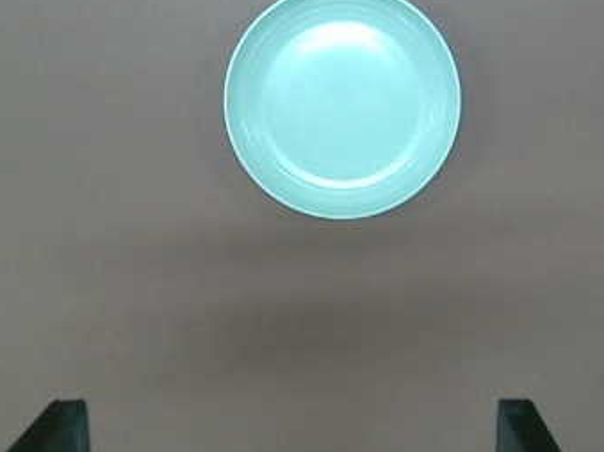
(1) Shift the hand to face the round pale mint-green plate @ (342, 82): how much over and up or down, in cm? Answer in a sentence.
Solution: Aiming the tool tip at the round pale mint-green plate without moving forward requires 1 centimetre to the right and 9 centimetres up.
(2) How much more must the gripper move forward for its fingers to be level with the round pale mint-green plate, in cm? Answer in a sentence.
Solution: In the pointing direction, the distance still to close between the jaws and the round pale mint-green plate is 44 centimetres.
